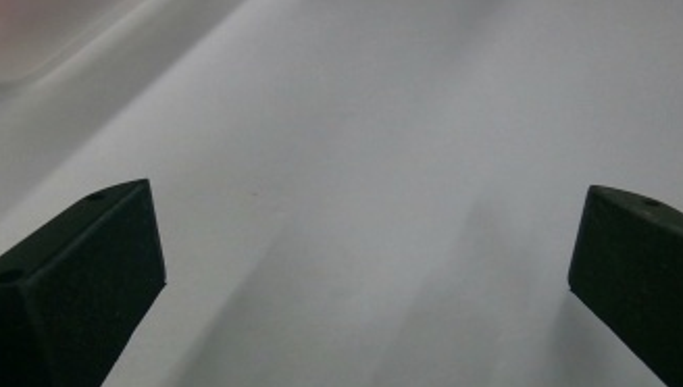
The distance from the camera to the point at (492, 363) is 11.2 cm.
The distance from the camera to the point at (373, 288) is 12.3 cm.
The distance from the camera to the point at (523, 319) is 11.7 cm.
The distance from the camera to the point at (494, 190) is 13.7 cm.
